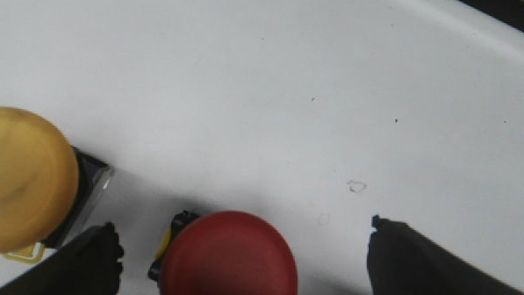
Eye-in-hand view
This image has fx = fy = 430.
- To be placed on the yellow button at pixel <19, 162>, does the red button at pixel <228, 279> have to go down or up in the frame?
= up
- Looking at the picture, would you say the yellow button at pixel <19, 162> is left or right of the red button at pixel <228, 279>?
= left
